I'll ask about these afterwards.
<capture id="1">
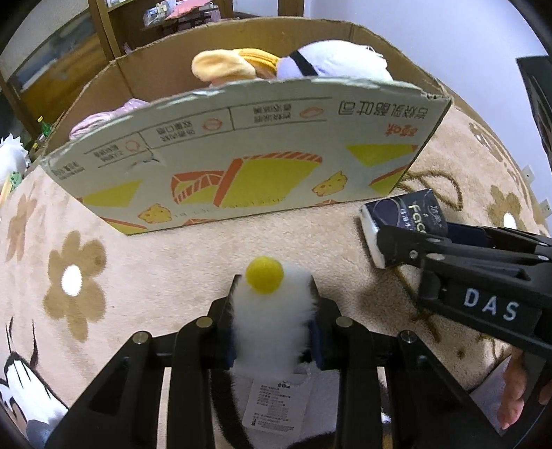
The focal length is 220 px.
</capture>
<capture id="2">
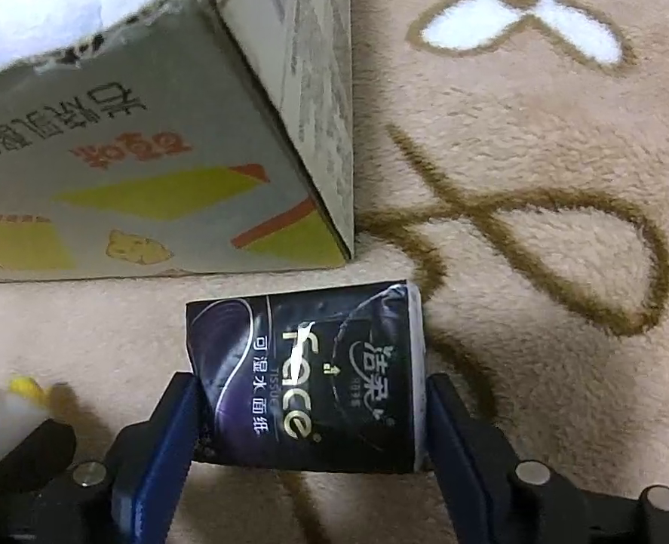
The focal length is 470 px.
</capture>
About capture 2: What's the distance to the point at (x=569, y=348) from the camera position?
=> 12.5 centimeters.
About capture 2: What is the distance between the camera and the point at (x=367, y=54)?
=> 17.4 centimeters.
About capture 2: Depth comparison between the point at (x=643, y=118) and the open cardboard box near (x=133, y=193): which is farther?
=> The point at (x=643, y=118).
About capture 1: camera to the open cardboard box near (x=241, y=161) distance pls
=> 10.8 centimeters.
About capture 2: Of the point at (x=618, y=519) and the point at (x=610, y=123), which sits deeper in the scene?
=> The point at (x=610, y=123).
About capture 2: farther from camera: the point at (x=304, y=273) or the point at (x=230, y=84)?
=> The point at (x=304, y=273).
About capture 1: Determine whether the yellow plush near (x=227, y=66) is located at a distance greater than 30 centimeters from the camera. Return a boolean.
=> False
